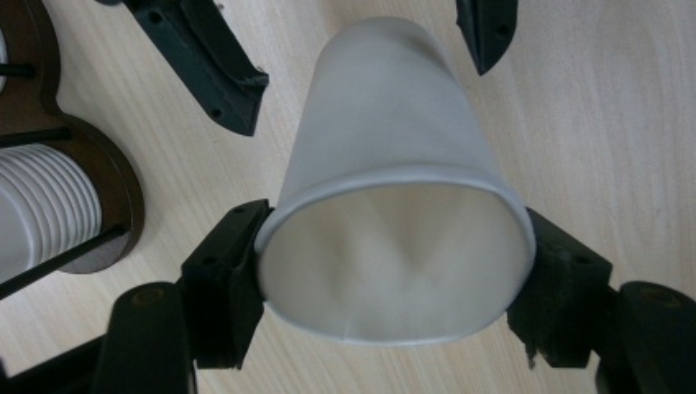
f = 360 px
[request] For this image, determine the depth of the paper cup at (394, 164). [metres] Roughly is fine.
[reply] ~0.06 m
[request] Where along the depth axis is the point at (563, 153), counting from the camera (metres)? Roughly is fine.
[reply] ~0.18 m
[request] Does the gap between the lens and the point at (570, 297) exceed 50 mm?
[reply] yes
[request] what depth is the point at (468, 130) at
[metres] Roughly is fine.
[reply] ~0.07 m
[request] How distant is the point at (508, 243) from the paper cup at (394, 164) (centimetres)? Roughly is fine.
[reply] ~4 cm
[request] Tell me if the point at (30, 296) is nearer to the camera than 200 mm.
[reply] no
